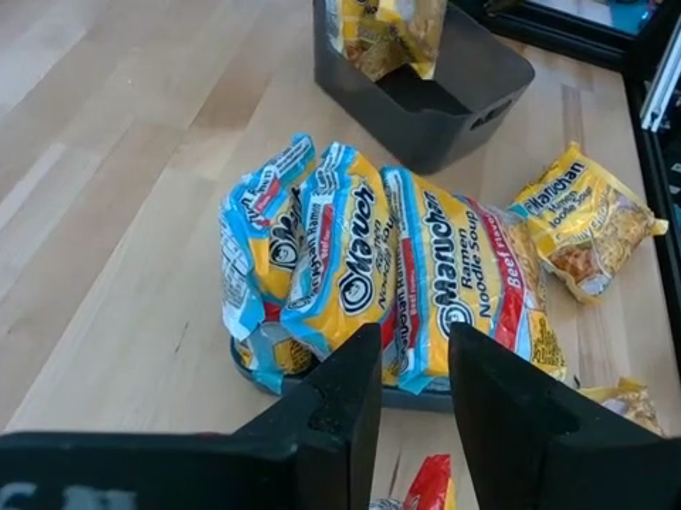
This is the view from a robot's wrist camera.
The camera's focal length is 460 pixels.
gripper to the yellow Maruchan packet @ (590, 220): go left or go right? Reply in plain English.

Relative to the gripper, the yellow Maruchan packet @ (590, 220) is on the right.

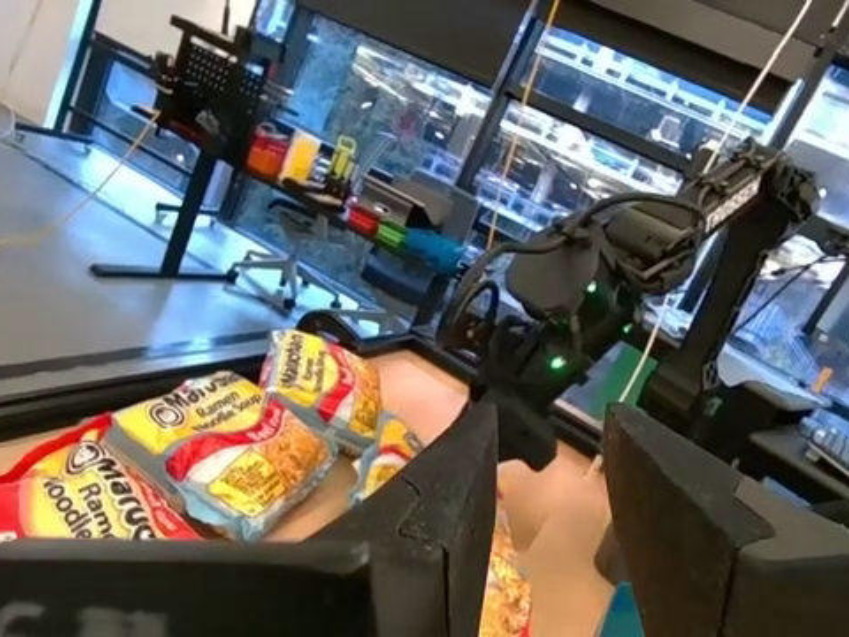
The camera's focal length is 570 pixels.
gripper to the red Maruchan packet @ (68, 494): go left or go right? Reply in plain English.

Relative to the gripper, the red Maruchan packet @ (68, 494) is on the left.

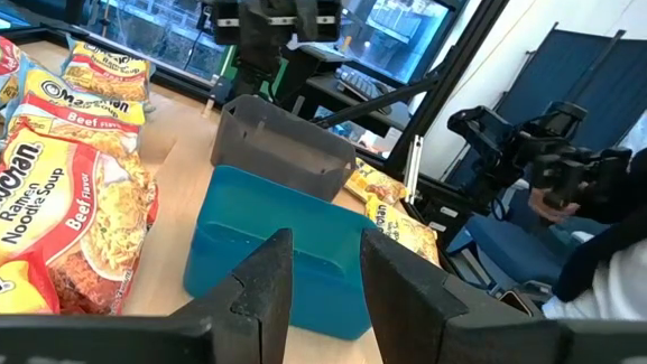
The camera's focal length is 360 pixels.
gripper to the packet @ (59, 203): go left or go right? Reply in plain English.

Relative to the gripper, the packet @ (59, 203) is on the left.

